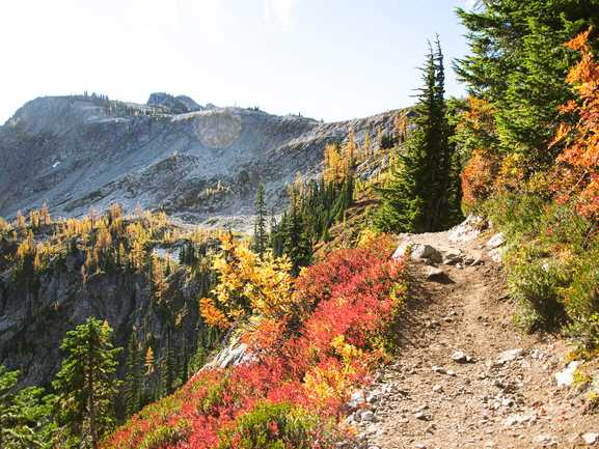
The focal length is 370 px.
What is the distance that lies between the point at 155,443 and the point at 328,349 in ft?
18.4

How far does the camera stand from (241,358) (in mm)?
15140

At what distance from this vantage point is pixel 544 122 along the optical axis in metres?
12.5

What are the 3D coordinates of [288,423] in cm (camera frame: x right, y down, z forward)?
(-22, 384, 720)

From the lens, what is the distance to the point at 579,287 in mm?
7196

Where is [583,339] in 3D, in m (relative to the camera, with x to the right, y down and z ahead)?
(5.36, 2.17, 6.97)

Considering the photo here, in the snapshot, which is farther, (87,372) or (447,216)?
(447,216)

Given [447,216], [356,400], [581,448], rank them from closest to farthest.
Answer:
[581,448], [356,400], [447,216]

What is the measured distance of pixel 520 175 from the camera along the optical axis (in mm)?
14337

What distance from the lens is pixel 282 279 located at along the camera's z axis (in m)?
14.8

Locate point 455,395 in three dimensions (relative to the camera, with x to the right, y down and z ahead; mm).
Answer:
(3226, 3547, 7701)

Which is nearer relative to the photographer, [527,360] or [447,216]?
[527,360]

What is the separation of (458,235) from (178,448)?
13.9 meters

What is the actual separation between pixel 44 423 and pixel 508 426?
76.3ft

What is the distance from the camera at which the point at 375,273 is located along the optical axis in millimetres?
13201

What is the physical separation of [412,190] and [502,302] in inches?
630

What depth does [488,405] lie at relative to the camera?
278 inches

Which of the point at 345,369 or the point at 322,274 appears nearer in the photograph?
the point at 345,369

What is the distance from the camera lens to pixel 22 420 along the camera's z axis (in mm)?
16831

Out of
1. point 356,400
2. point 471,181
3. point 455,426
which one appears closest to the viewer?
point 455,426

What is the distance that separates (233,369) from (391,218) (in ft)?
57.8

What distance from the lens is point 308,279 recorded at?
15.7m

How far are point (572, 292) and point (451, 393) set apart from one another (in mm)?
3177
